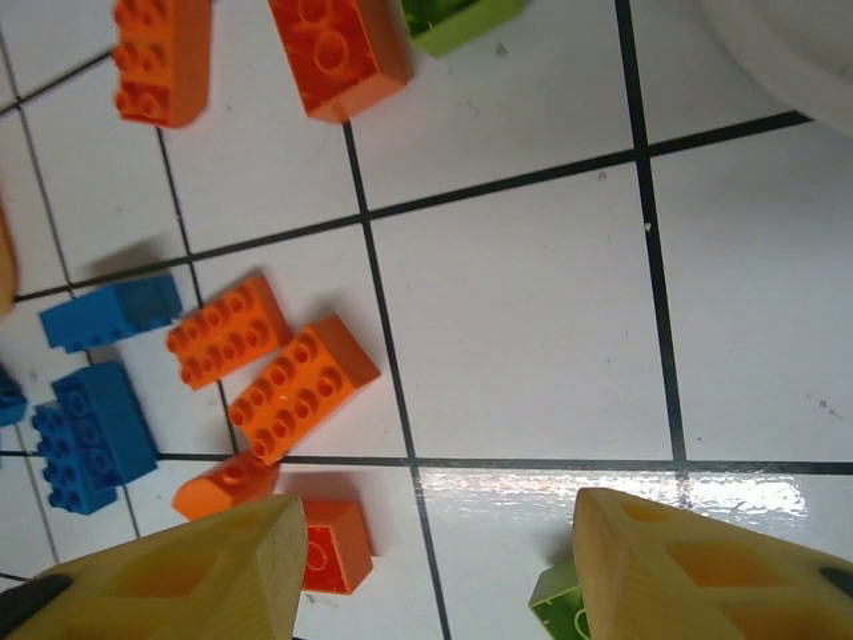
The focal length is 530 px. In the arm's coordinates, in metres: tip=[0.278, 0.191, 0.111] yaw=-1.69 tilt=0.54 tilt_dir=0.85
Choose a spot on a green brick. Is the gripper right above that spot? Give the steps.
Green brick: at (567, 607)
Spot straight below the gripper: (564, 380)
Gap right in the picture ≈ 0.005 m
Gap up in the picture ≈ -0.077 m
Picture right, in the arm's axes = (cos(yaw), sin(yaw)) = (cos(-1.69), sin(-1.69)) = (-0.119, -0.993)
Picture up, in the arm's axes = (-sin(yaw), cos(yaw)) = (0.993, -0.119)
Move = gap right × picture right + gap up × picture up = 0.005 × (-0.119, -0.993) + (-0.077) × (0.993, -0.119) = (-0.077, 0.004) m
Target = tip + move = (0.278, 0.191) + (-0.077, 0.004) = (0.201, 0.195) m
Length of the move = √((-0.077)² + 0.004²) = 0.077 m
Lined up (within 0.02 m)? 0.077 ≥ 0.02, so no
